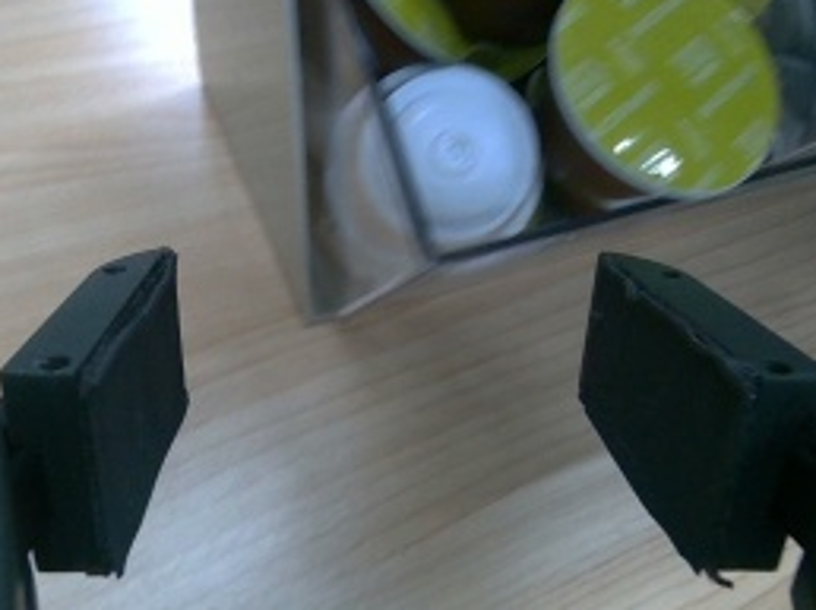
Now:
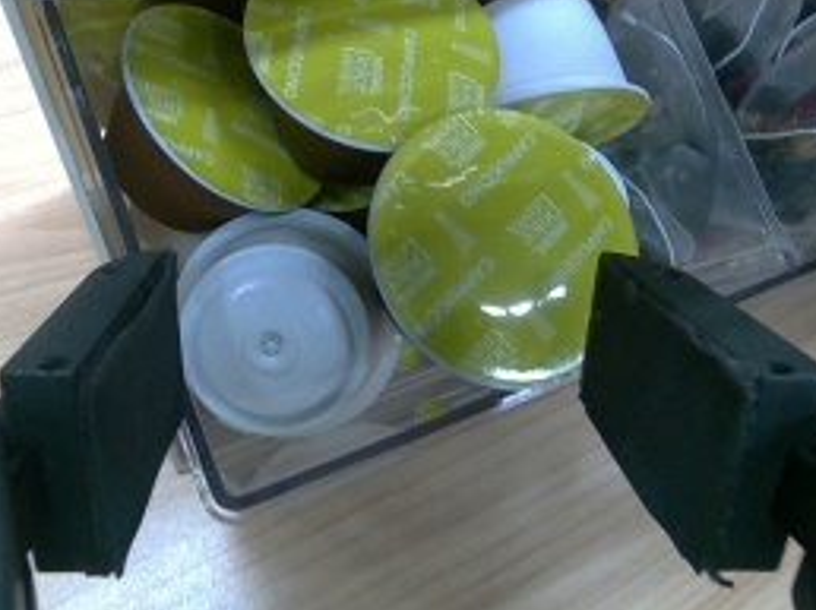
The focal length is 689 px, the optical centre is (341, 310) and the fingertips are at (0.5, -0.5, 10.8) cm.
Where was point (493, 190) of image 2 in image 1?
[654, 29]
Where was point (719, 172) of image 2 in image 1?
out of view
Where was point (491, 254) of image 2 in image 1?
[653, 81]
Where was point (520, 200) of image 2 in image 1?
[678, 40]
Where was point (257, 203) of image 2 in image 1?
[430, 48]
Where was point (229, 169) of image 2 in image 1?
[409, 14]
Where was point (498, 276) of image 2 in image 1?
[660, 99]
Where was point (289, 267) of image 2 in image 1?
[469, 88]
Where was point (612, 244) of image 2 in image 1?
[753, 89]
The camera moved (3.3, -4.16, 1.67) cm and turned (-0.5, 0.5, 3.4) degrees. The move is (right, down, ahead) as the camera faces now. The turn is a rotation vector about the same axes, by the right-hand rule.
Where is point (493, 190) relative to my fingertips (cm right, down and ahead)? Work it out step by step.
Same point in image 1: (654, 29)
Lens distortion: small
Without the rotation = (654, 29) rotated by (0.5, -0.5, -3.4) degrees = (631, 5)
Disparity in y = 5 − 190 = -185 px
Pixels from centre = 5 − 310 = -305 px
Depth = (focal length × move down − pixels from centre × move ahead) / disparity = (689 × (-4.16) − (-305) × 1.67) / (-185) = (-2866.24 − (-509.35)) / (-185) = -2356.89 / (-185) = 12.7 cm
Right of the camera = (x − centre x) × depth / focal length = (493 − 341) × 12.7 / 689 = 2.8 cm
Down from the camera = (y − centre y) × depth / focal length = (190 − 310) × 12.7 / 689 = -2.2 cm
Offset = (right, down, depth) − fingertips = (2.8, -2.2, 12.7) − (0.5, -0.5, 10.8) = (2.3, -1.7, 1.9) cm
Between the fingers? no
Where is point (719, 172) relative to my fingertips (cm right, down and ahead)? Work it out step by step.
Same point in image 1: out of view, so can't triangulate
Depth ≈ 17.7 cm
Right of the camera = (x − centre x) × depth / focal length = (719 − 341) × 17.7 / 689 = 9.7 cm
Down from the camera = (y − centre y) × depth / focal length = (172 − 310) × 17.7 / 689 = -3.5 cm
Offset = (right, down, depth) − fingertips = (9.7, -3.5, 17.7) − (0.5, -0.5, 10.8) = (9.2, -3.0, 6.9) cm
Between the fingers? no
